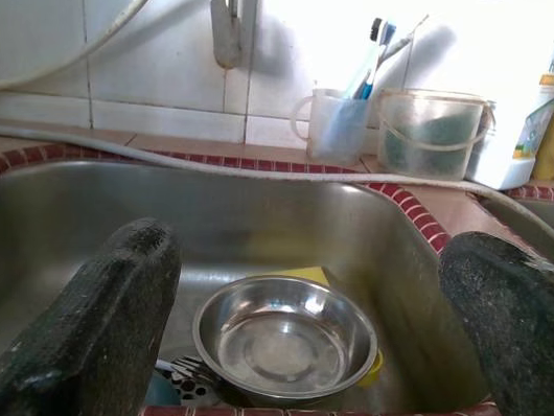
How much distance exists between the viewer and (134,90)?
512mm

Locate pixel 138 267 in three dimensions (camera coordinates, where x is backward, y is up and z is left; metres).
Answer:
(-0.078, -0.011, 0.026)

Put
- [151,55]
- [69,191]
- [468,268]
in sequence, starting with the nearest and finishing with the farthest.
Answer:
[468,268] → [69,191] → [151,55]

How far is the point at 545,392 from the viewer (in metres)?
0.07

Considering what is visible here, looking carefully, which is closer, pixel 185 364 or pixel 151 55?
pixel 185 364

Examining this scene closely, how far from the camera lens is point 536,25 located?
42.3 centimetres

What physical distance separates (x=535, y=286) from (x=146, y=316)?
71mm

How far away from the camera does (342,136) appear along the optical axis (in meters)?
0.48

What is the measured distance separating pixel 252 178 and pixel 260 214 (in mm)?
46

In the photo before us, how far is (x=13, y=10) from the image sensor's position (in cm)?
46.7

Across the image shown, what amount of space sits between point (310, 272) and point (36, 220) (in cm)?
30.5

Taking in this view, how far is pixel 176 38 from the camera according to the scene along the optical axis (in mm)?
491

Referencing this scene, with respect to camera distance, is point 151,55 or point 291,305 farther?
point 151,55

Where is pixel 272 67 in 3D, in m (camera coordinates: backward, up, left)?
(-0.512, 0.171, 0.006)

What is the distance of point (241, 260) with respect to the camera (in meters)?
0.51

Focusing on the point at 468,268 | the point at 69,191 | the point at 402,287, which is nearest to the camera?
the point at 468,268

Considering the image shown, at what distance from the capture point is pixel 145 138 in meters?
0.51

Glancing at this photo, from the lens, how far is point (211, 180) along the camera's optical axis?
468 millimetres

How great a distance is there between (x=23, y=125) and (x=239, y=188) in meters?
0.27

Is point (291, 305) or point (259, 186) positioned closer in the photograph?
point (291, 305)

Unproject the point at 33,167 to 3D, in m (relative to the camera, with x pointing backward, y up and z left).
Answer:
(-0.422, 0.040, 0.243)

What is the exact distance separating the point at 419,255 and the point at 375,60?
0.682 feet

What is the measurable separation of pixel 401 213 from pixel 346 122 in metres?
0.13
